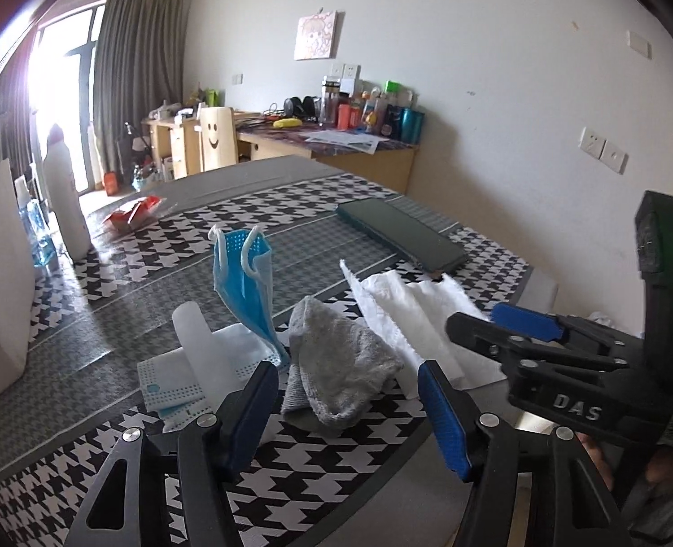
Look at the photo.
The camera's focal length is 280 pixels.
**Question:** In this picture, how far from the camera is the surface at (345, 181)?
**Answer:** Looks like 47.0 centimeters.

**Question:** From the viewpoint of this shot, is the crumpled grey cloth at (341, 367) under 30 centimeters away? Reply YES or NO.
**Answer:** YES.

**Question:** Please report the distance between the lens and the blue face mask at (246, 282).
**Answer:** Its depth is about 10.9 centimeters.

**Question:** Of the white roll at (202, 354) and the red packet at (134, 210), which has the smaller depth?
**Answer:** Pretty sure it's the white roll.

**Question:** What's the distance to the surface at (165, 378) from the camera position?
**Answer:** Maybe 13.4 centimeters.

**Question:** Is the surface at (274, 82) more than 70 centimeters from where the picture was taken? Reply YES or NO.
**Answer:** YES.

